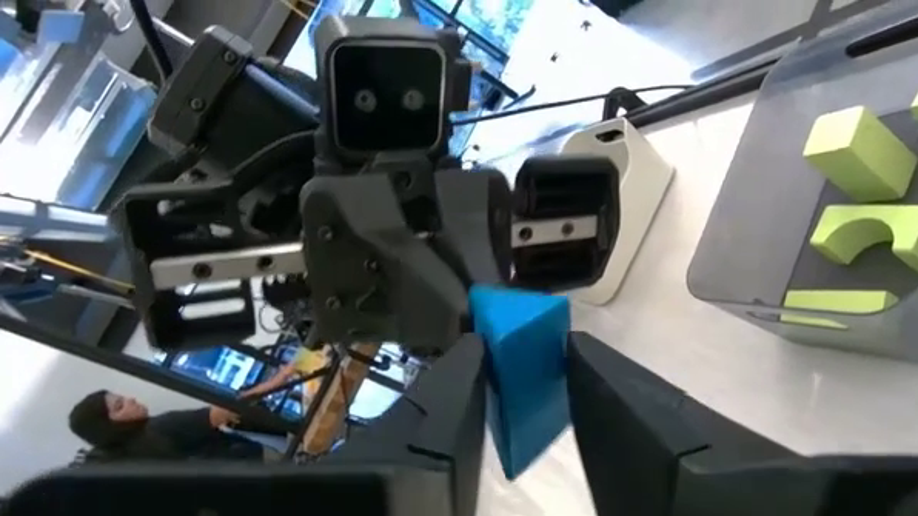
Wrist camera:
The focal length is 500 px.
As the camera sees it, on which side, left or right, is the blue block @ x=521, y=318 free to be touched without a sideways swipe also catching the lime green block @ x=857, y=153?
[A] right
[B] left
[B]
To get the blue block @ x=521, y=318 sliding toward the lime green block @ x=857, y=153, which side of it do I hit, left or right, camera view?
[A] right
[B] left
[B]
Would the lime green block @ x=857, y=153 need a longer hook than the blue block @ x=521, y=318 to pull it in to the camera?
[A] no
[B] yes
[B]
